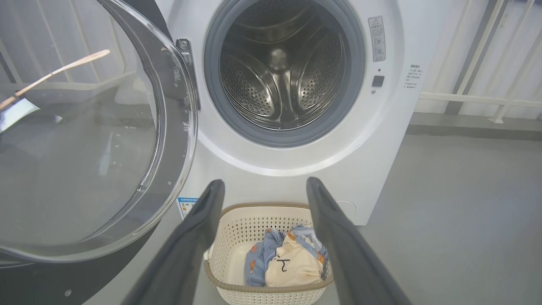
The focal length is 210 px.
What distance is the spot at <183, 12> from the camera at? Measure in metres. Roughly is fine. 0.37 m
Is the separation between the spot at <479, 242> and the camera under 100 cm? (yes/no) Yes
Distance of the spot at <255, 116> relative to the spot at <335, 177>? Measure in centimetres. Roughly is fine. 26 cm
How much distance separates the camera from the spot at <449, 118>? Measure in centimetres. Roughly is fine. 135 cm
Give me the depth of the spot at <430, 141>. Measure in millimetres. 1199 mm
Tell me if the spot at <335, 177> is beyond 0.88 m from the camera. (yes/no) No
